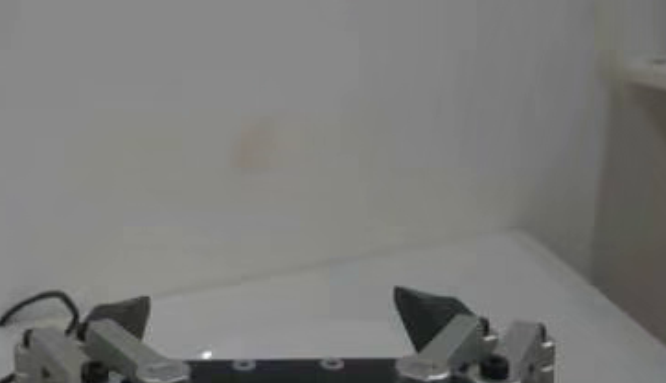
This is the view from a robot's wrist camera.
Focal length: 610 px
- Estimate the real-world distance between the surface at (x=567, y=199) and the surface at (x=81, y=91).
- 523 millimetres
- Where along the depth axis is the surface at (x=326, y=301), counting from the camera?
- 606 millimetres
- How far is the surface at (x=436, y=275) from the surface at (x=326, y=301)?
- 111 millimetres
- What is the true 3D distance from the surface at (x=247, y=89) to the surface at (x=442, y=122)?
- 203 millimetres
- Tell me the distance from the viewpoint to the surface at (x=442, y=122).
- 642 millimetres
- Estimate the distance between the camera and the surface at (x=571, y=126).
- 662 millimetres
